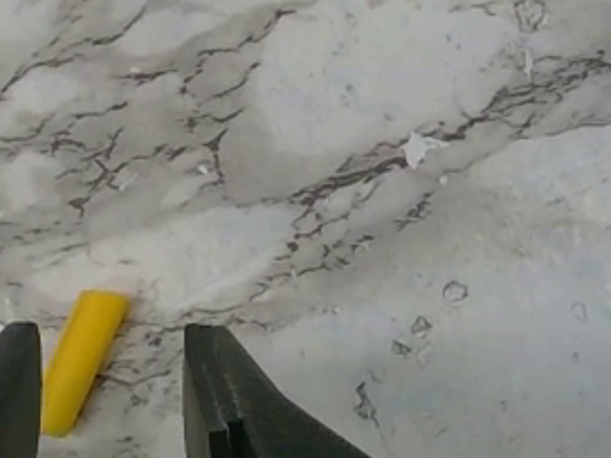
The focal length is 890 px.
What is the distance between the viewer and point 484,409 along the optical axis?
22.5 cm

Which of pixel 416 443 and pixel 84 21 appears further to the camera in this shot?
pixel 84 21

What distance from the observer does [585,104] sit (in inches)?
9.07

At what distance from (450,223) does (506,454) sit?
0.189 feet

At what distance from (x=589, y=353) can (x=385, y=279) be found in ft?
0.17

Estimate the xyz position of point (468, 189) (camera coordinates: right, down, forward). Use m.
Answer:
(0.040, -0.010, 0.231)

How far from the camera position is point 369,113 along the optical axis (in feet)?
0.77

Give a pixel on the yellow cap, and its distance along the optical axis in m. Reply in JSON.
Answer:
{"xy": [84, 360], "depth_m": 0.227}

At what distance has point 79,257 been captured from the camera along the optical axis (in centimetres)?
24.0

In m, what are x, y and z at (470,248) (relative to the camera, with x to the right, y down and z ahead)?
(0.040, 0.005, 0.229)

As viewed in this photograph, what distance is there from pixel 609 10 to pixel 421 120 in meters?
0.05

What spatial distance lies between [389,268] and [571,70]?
66 mm

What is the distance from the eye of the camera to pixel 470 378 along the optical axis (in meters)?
0.23

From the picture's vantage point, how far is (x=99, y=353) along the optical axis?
0.750ft

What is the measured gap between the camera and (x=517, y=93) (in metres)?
0.23

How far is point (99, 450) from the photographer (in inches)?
9.21

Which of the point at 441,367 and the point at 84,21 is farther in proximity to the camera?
the point at 84,21
